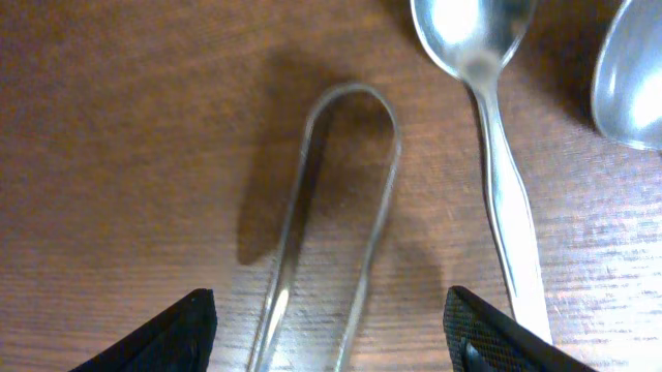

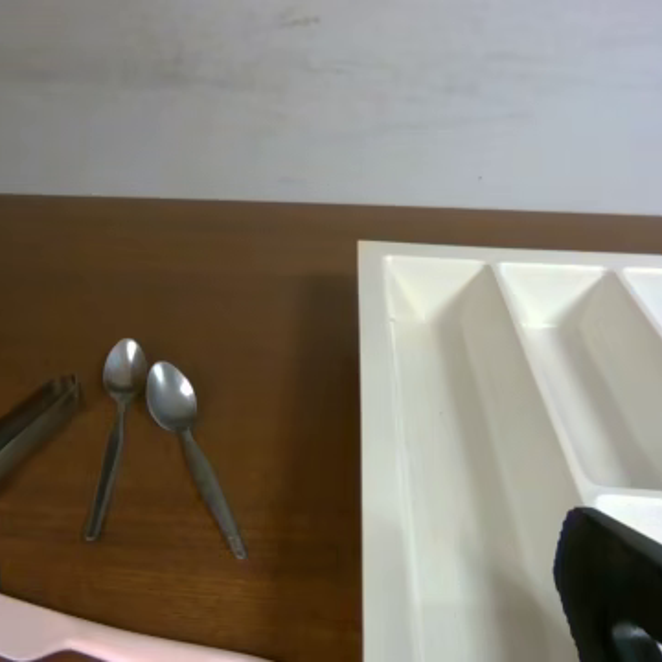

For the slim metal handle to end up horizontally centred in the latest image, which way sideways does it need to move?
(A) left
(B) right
(B) right
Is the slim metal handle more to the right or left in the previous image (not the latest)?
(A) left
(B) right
(B) right
